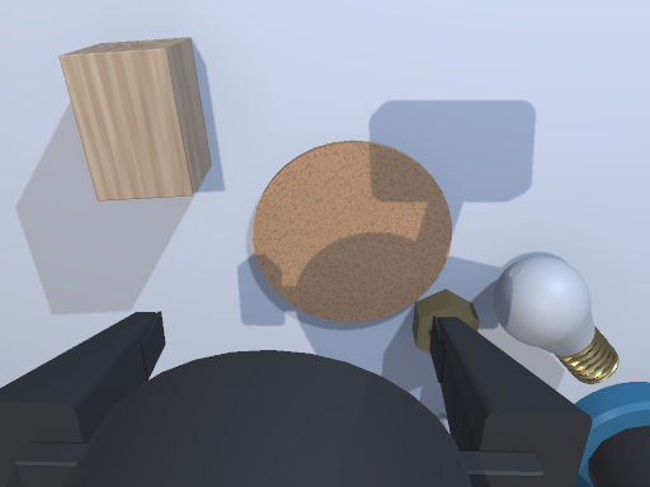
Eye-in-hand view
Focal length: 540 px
Robot, how far forward along the approach axis is the spot at (207, 46) from your fingertips?
[A] 11.9 cm
[B] 7.6 cm
Answer:
[A]
How far vertically does the block at (139, 117) sit from the gripper's forward line, in the gripper's own frame?
[A] 4.9 cm up
[B] 4.9 cm down
Answer:
[A]
Is the coaster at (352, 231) within a radius of 5.9 cm around the gripper fingertips?
[A] No
[B] Yes
Answer:
[A]
how far from the nut are the gripper tips right now
[A] 14.1 cm
[B] 26.1 cm
Answer:
[A]
is the block at (139, 117) more right than the gripper fingers
[A] No
[B] Yes
Answer:
[A]
Teleop here — fingers closer to the spot at (618, 161) or the bulb?
[A] the spot at (618, 161)
[B] the bulb
Answer:
[B]
How far is the block at (139, 117) beyond where the jaws currently end, along the gripper axis?
[A] 35.3 cm
[B] 16.5 cm
[C] 7.7 cm
[D] 3.6 cm
Answer:
[C]
How much do the fingers need to go left or right to get in line with the spot at (207, 46)?
[A] 4.6 cm to the right
[B] 4.6 cm to the left
Answer:
[B]
